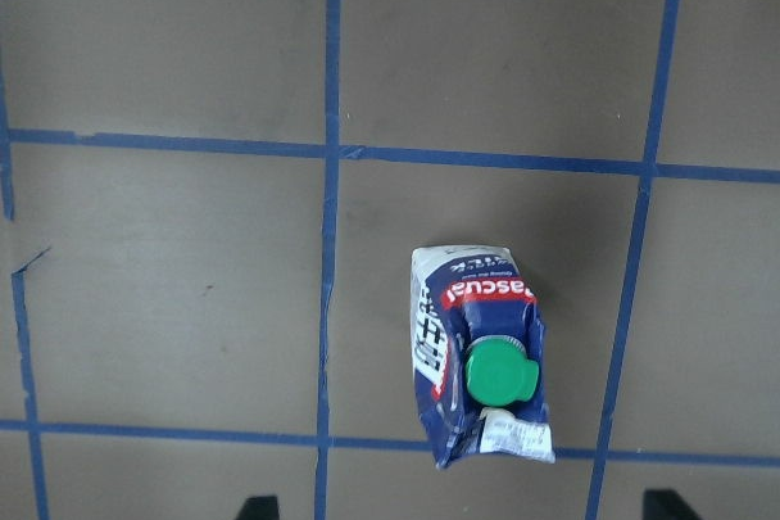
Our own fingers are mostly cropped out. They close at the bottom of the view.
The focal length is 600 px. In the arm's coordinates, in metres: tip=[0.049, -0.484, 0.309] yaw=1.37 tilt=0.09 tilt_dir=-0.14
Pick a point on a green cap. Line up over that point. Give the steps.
Green cap: pixel (503, 376)
Spot straight below the gripper: (432, 324)
Offset right in the image ≈ 0.031 m
Offset up in the image ≈ -0.009 m
Image right, in the arm's axes = (cos(yaw), sin(yaw)) = (cos(1.37), sin(1.37)) = (0.199, 0.980)
Image up, in the arm's axes = (-sin(yaw), cos(yaw)) = (-0.980, 0.199)
Move = offset right × image right + offset up × image up = 0.031 × (0.199, 0.980) + (-0.009) × (-0.980, 0.199) = (0.015, 0.029) m
Goal = tip + move = (0.049, -0.484) + (0.015, 0.029) = (0.064, -0.455) m
Length of the move = √(0.015² + 0.029²) = 0.033 m
Lined up already (within 0.02 m)? 0.033 ≥ 0.02, so no
